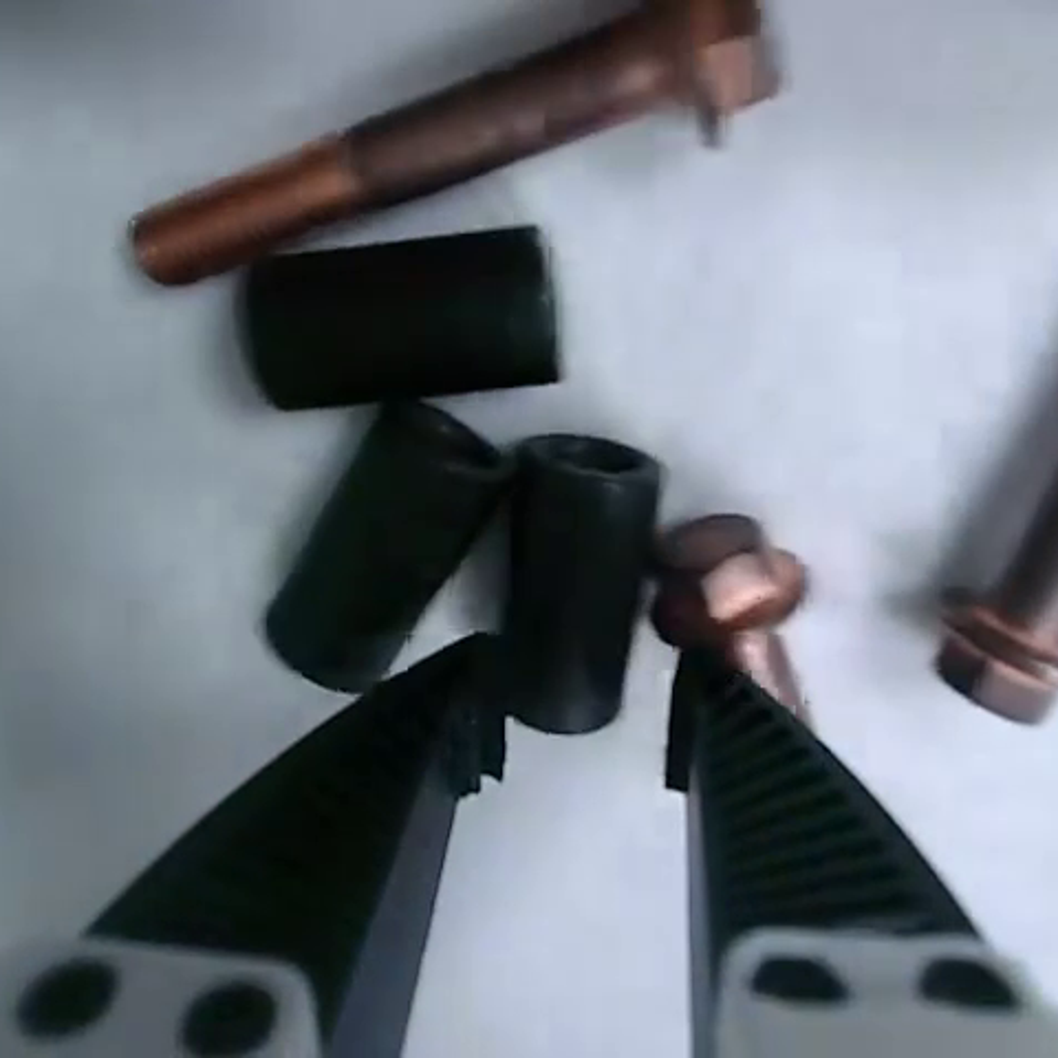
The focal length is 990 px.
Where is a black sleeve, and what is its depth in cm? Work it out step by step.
Location: (578, 560)
Edges: (570, 732), (589, 437)
Size in pixels = sqrt((589 - 570)**2 + (732 - 437)**2) = 296 px
Real size ~ 4.1 cm
Distance = focal length * real size / size in pixels = 990 * 4.1 / 296 = 13.7 cm
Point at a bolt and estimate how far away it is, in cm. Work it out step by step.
Location: (452, 137)
Edges: (130, 225), (773, 38)
Size in pixels = sqrt((773 - 130)**2 + (225 - 38)**2) = 670 px
Real size ~ 8.1 cm
Distance = focal length * real size / size in pixels = 990 * 8.1 / 670 = 12.0 cm
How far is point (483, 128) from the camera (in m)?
0.12
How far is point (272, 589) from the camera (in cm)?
14.8
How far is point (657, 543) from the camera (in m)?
0.14
